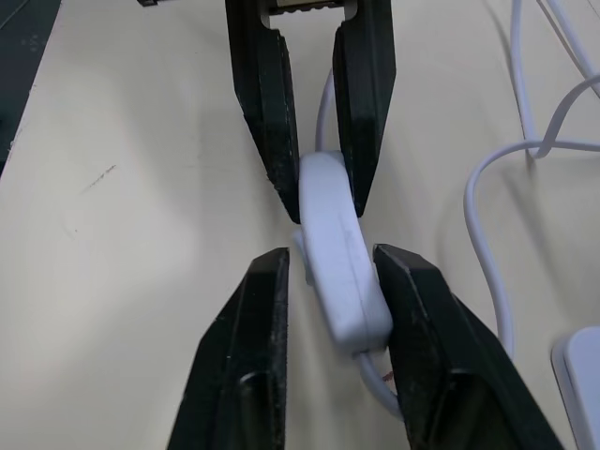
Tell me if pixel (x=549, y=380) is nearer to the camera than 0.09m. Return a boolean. False
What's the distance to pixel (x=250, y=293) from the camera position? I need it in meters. Around 0.074m
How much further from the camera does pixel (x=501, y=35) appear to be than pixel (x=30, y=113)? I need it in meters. Around 0.075m
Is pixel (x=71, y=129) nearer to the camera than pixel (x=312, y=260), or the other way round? Pixel (x=312, y=260)
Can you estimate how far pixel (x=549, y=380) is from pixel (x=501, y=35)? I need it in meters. Around 0.230m
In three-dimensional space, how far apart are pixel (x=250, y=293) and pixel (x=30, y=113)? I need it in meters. Around 0.181m
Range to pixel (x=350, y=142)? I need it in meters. Around 0.102m
